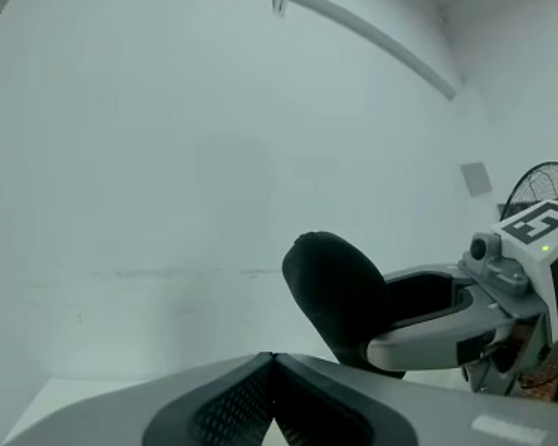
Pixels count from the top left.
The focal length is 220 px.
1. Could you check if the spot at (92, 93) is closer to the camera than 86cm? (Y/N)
Y
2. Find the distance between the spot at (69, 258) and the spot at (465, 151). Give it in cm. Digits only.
192.6
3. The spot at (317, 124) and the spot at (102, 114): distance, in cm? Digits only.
60.7
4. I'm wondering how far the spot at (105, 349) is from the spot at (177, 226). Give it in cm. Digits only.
35.6
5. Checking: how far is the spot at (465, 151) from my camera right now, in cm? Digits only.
120.1
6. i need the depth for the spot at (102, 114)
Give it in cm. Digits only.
44.6
